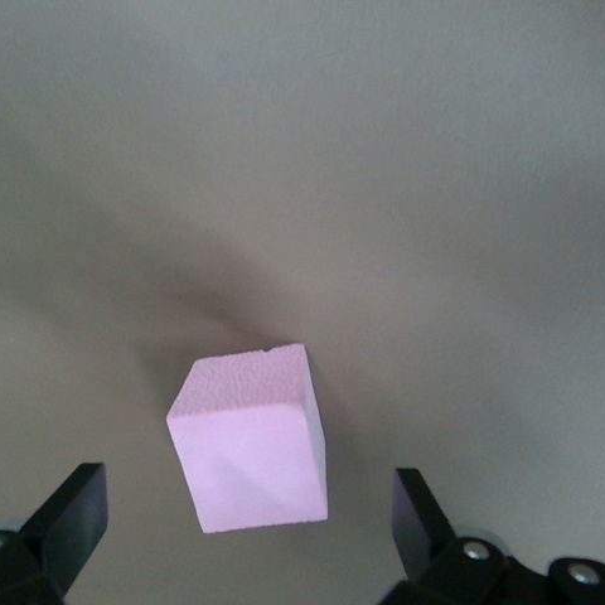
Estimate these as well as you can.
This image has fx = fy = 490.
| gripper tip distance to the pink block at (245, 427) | 33 mm |
